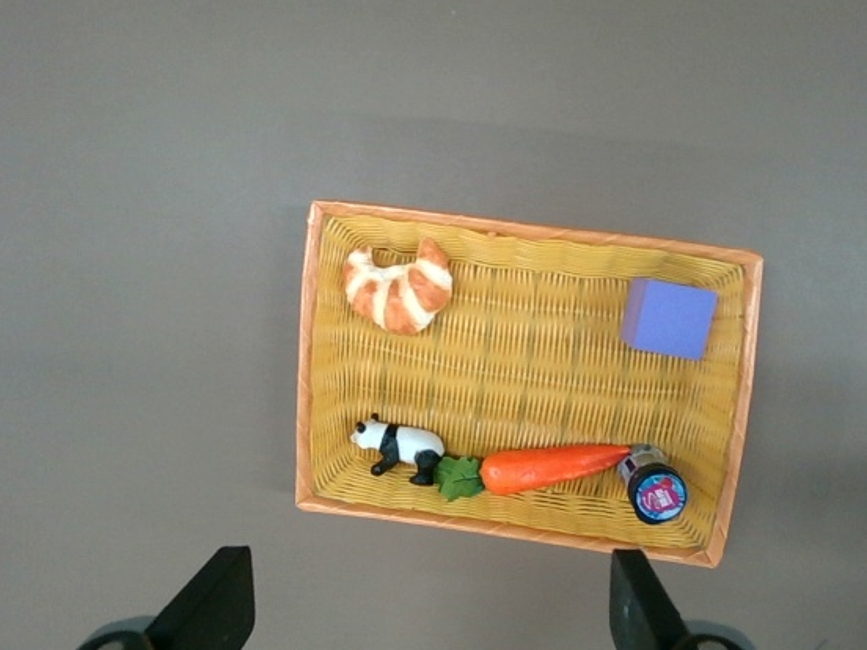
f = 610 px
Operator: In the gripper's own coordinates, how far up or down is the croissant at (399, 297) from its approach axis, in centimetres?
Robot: Up 8.0 centimetres.
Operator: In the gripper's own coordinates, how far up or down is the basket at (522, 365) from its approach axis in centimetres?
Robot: Up 1.5 centimetres.
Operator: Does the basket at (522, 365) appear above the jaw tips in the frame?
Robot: Yes.
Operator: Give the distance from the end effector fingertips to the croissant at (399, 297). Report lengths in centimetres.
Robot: 40.6 centimetres.
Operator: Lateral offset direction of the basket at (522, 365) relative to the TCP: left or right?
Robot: Right.
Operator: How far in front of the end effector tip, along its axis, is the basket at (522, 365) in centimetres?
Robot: 43.6 centimetres.
